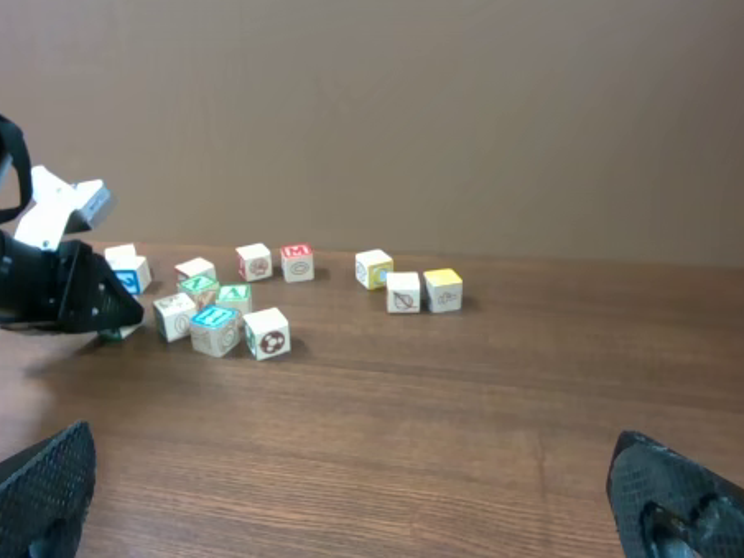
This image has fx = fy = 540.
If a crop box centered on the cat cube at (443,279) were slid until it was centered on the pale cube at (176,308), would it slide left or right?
left

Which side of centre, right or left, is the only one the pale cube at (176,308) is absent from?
right

